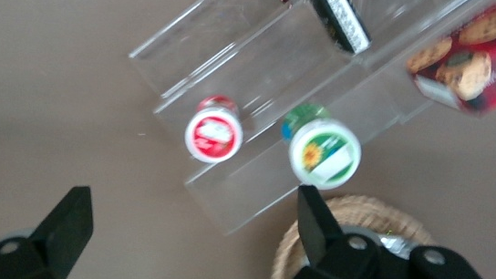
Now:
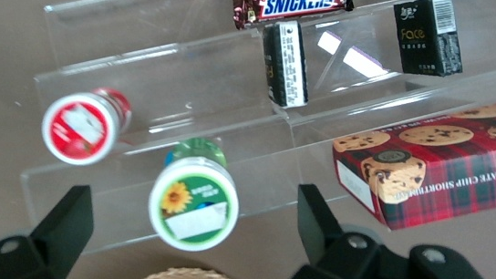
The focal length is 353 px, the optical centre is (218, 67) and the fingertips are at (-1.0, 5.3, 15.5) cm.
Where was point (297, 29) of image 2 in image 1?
out of view
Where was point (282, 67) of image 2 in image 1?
[339, 26]
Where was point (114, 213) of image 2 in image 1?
[262, 183]
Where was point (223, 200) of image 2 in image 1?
[345, 142]
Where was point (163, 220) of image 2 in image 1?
[309, 173]
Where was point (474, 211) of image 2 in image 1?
out of view
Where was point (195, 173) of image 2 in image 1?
[318, 133]
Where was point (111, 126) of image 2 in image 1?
[235, 123]
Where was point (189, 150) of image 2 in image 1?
[299, 119]
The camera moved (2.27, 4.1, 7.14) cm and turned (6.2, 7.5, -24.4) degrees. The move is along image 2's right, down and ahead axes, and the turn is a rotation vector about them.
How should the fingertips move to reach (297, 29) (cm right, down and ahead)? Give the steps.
In image 1: out of view, so can't triangulate
Depth: about 30.7 cm
Right of the camera = (x - centre x) * depth / focal length = (297 - 218) * 30.7 / 353 = 6.9 cm
Down from the camera = (y - centre y) * depth / focal length = (29 - 67) * 30.7 / 353 = -3.3 cm
Offset = (right, down, depth) - fingertips = (6.9, -3.3, 30.7) - (-1.0, 5.3, 15.5) = (7.9, -8.6, 15.2) cm
Would the fingertips close on that exact spot? no
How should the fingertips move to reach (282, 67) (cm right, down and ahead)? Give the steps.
In image 1: (339, 26)
Lens distortion: small
Corrected for the turn = (339, 26) rotated by (-6.2, -7.5, 24.4) degrees = (289, 106)
Parallax in y = 106 - 67 = 39 px
Pixels from centre = 106 - 67 = 39 px
Depth = (focal length * move down - pixels from centre * move ahead) / parallax = (353 * 4.1 - 39 * 7.14) / 39 = (1447.3 - 278.46) / 39 = 1168.84 / 39 = 30.0 cm
Right of the camera = (x - centre x) * depth / focal length = (282 - 218) * 30.0 / 353 = 5.4 cm
Down from the camera = (y - centre y) * depth / focal length = (67 - 67) * 30.0 / 353 = 0.0 cm
Offset = (right, down, depth) - fingertips = (5.4, 0.0, 30.0) - (-1.0, 5.3, 15.5) = (6.4, -5.3, 14.5) cm
Would the fingertips close on that exact spot? no
